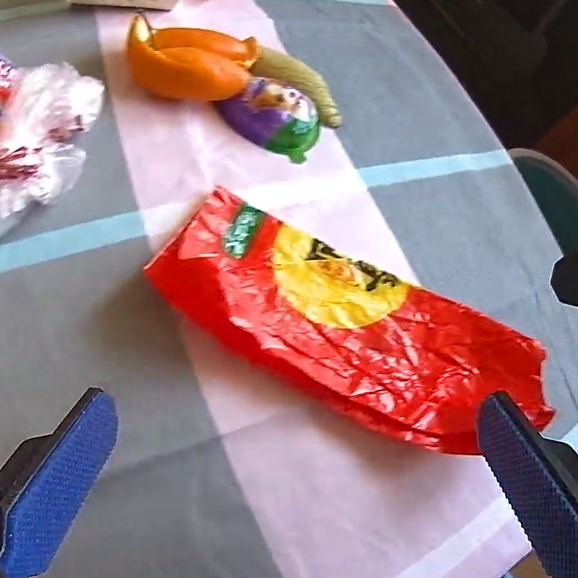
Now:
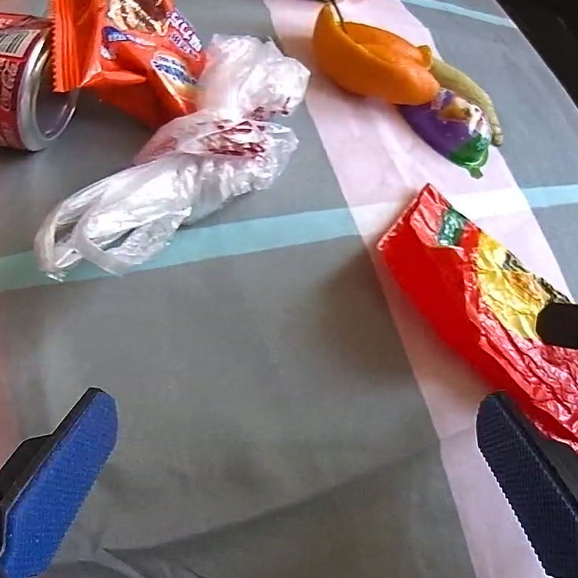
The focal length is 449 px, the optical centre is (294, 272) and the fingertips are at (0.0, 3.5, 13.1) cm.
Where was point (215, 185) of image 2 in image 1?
out of view
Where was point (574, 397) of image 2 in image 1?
[411, 384]
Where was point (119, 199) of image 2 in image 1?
out of view
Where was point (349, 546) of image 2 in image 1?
[129, 537]
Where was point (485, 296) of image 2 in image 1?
[285, 292]
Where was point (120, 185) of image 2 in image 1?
out of view
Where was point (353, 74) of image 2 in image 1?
[160, 80]
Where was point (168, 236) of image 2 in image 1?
out of view
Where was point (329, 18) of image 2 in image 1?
[136, 31]
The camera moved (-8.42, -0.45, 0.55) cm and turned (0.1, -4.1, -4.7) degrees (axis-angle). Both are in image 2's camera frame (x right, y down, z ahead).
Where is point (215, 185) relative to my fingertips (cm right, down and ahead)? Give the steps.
Same point in image 1: out of view, so can't triangulate
Depth by eye ~ 16.4 cm
Right of the camera = (x - centre x) * depth / focal length = (215 - 294) * 16.4 / 449 = -2.9 cm
Down from the camera = (y - centre y) * depth / focal length = (185 - 272) * 16.4 / 449 = -3.2 cm
From the fingertips = (right, down, depth) - fingertips = (-2.9, -3.2, 16.4) - (0.0, 3.5, 13.1) = (-2.9, -6.7, 3.3) cm
Between the fingers? no
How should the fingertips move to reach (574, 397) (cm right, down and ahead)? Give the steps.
Same point in image 1: (411, 384)
Lens distortion: too large to triangulate
Depth by eye ~ 19.0 cm
Right of the camera ~ 14.3 cm
Down from the camera ~ 6.4 cm
From the fingertips = (right, down, depth) - fingertips = (14.3, 6.4, 19.0) - (0.0, 3.5, 13.1) = (14.3, 2.9, 5.9) cm
Between the fingers? no
